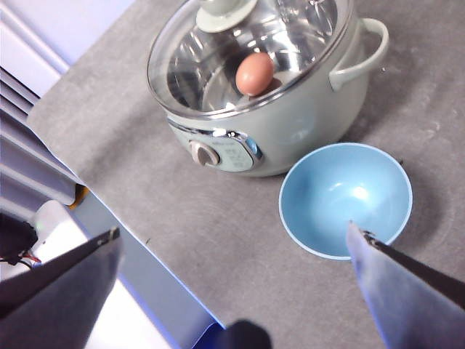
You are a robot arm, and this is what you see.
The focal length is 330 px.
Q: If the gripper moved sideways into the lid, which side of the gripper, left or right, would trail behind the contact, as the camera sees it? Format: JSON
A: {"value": "right"}
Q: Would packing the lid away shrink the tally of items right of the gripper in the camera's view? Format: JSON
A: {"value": "no"}
